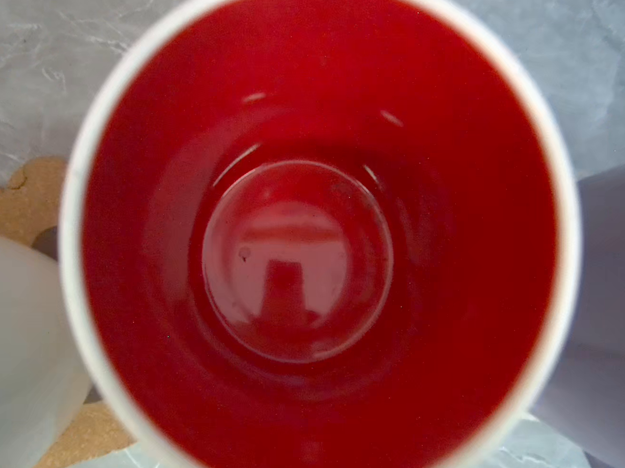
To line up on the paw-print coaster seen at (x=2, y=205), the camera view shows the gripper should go up.
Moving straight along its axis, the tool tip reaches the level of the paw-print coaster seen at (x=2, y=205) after 7.1 cm.
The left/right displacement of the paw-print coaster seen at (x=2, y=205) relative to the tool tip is 12.0 cm left.
